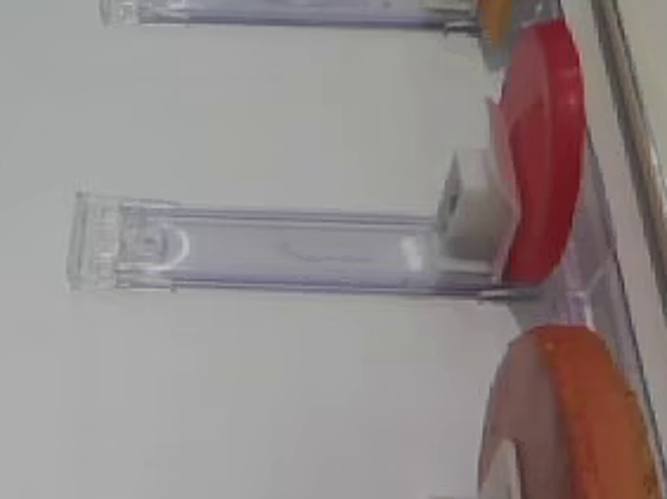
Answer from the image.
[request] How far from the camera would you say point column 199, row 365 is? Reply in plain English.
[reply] About 389 mm.
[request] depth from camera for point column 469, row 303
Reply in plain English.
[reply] The depth is 407 mm.
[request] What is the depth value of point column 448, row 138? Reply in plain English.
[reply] 464 mm.
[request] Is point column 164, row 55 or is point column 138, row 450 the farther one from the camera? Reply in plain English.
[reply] Point column 164, row 55 is further away.
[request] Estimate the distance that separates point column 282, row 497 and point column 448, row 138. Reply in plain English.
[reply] About 172 mm, straight-line.
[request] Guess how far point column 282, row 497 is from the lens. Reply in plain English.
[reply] Estimated at 356 mm.
